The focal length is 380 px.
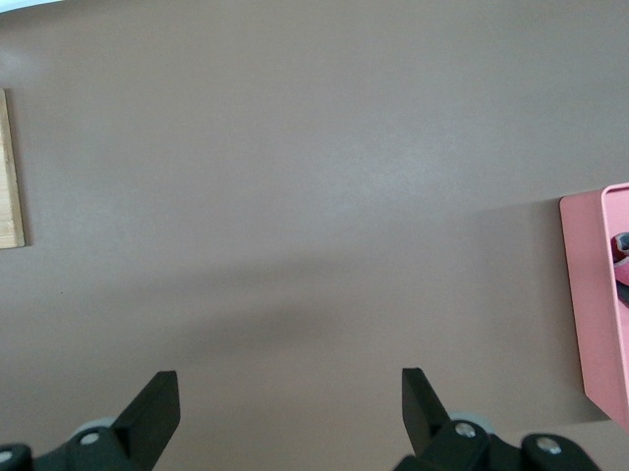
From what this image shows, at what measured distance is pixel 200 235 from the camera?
0.57m

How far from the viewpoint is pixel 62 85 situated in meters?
0.57

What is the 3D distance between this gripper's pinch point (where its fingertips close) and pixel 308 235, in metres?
0.40

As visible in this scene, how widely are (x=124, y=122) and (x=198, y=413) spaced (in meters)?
0.46

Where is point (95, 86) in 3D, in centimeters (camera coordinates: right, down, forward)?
(-33.2, -22.6, 56.5)

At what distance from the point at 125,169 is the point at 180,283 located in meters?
0.19

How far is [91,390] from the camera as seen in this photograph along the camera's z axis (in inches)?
23.21

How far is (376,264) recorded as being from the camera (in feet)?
1.84

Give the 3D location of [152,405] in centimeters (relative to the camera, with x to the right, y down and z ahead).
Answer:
(-5.5, 5.7, 12.7)

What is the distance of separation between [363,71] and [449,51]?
0.13 m

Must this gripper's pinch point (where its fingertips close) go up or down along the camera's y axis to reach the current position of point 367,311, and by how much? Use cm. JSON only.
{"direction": "down", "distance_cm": 5.1}

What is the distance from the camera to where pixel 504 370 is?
56.1cm

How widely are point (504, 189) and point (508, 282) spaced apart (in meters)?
0.14

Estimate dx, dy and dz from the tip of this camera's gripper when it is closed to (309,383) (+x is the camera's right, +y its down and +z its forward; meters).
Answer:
(-0.001, 0.162, 0.411)

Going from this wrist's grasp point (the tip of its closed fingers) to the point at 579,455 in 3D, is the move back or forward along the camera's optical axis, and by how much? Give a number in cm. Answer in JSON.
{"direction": "back", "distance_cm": 7.2}

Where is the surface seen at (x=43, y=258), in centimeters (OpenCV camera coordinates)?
(-42.2, 3.3, 58.2)

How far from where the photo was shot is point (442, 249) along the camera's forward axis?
55.6cm

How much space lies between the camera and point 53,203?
1.891 feet

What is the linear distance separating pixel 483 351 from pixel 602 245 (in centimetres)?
21.6

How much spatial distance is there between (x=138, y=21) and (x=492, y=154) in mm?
556

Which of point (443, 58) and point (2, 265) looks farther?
point (2, 265)

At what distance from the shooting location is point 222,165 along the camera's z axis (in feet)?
1.85

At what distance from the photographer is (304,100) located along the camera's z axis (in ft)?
1.81
